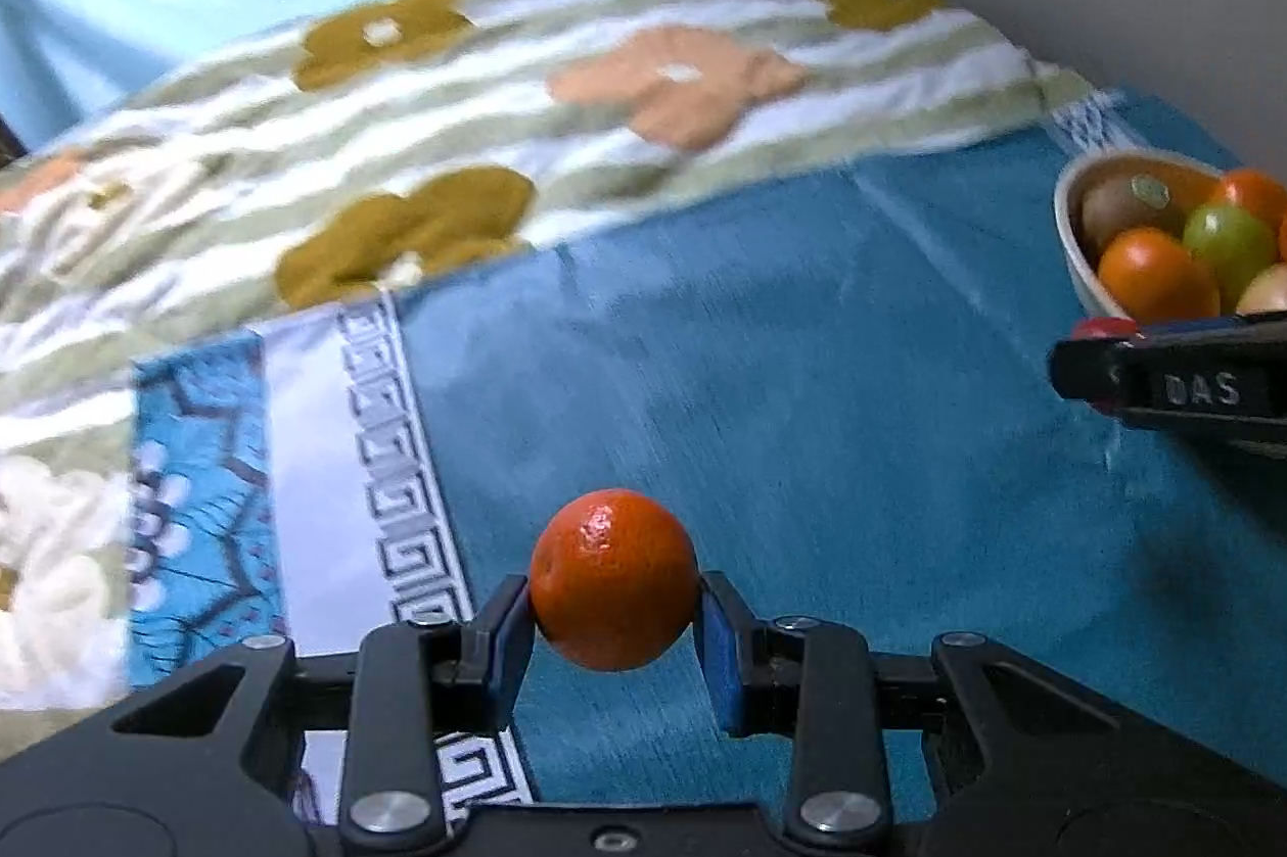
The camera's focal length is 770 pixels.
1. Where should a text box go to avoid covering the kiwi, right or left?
left
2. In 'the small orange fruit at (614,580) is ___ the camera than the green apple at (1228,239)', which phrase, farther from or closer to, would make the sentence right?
closer to
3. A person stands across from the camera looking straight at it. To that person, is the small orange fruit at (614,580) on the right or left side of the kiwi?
right
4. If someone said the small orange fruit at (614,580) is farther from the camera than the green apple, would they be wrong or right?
wrong
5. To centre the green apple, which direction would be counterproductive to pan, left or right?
left
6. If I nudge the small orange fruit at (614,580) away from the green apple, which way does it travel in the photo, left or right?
left
